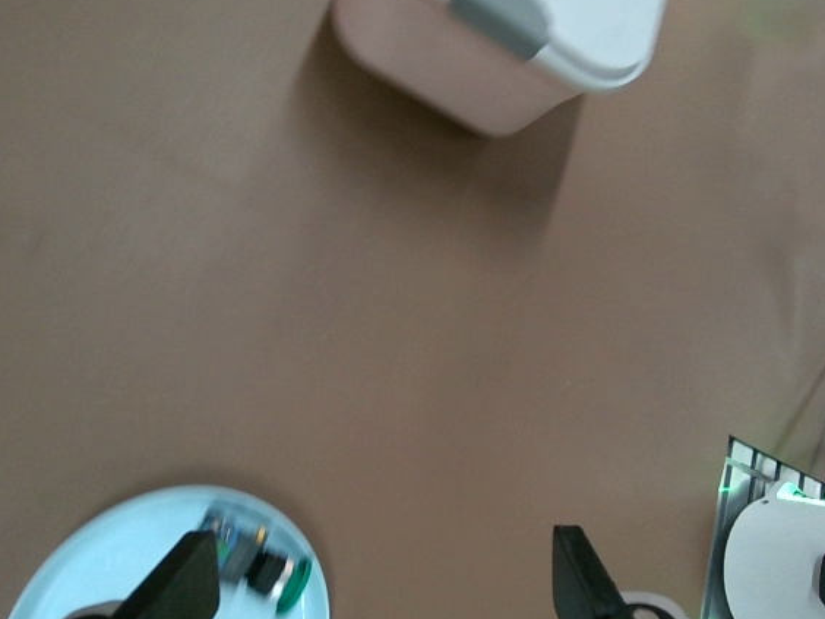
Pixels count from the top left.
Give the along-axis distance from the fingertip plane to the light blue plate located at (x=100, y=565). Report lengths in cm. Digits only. 17.3
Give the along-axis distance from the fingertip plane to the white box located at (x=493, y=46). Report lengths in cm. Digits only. 22.4
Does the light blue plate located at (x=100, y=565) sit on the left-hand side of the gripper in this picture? Yes.
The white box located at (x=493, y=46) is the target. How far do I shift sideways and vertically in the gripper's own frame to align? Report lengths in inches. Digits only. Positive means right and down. 2.2, -8.8
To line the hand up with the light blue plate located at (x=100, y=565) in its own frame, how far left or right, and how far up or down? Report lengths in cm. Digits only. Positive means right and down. -19.0, 10.2
